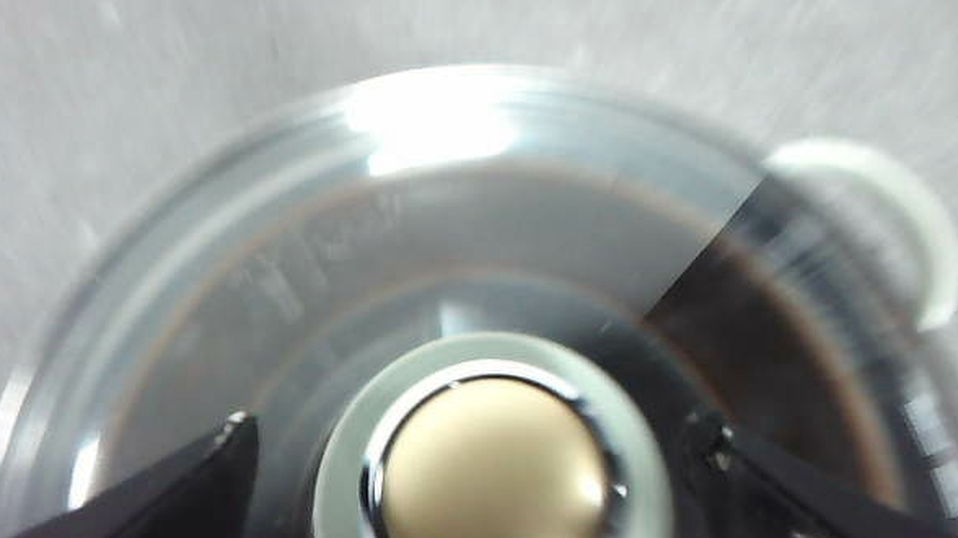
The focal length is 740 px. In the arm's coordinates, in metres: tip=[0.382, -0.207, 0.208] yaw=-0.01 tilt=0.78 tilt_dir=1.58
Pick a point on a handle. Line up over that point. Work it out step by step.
Handle: at (937, 294)
Spot straight below the gripper: (473, 436)
Gap right in the picture: about 0.135 m
Gap up in the picture: about 0.057 m
Picture right, in the arm's axes = (cos(yaw), sin(yaw)) = (cos(-0.01), sin(-0.01)) = (1.000, -0.010)
Picture up, in the arm's axes = (-sin(yaw), cos(yaw)) = (0.010, 1.000)
Move = gap right * picture right + gap up * picture up = 0.135 * (1.000, -0.010) + 0.057 * (0.010, 1.000) = (0.136, 0.056) m
Goal = tip + move = (0.382, -0.207) + (0.136, 0.056) = (0.518, -0.151) m
Length of the move = sqrt(0.136^2 + 0.056^2) = 0.147 m
Already lined up (within 0.02 m)? 0.147 >= 0.02, so no
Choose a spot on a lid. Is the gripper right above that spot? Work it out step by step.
Lid: at (408, 211)
Spot straight below the gripper: (473, 436)
Gap right in the picture: about -0.022 m
Gap up in the picture: about 0.088 m
Picture right, in the arm's axes = (cos(yaw), sin(yaw)) = (cos(-0.01), sin(-0.01)) = (1.000, -0.010)
Picture up, in the arm's axes = (-sin(yaw), cos(yaw)) = (0.010, 1.000)
Move = gap right * picture right + gap up * picture up = -0.022 * (1.000, -0.010) + 0.088 * (0.010, 1.000) = (-0.021, 0.088) m
Goal = tip + move = (0.382, -0.207) + (-0.021, 0.088) = (0.361, -0.119) m
Length of the move = sqrt((-0.021)^2 + 0.088^2) = 0.090 m
Lined up (within 0.02 m)? 0.090 >= 0.02, so no
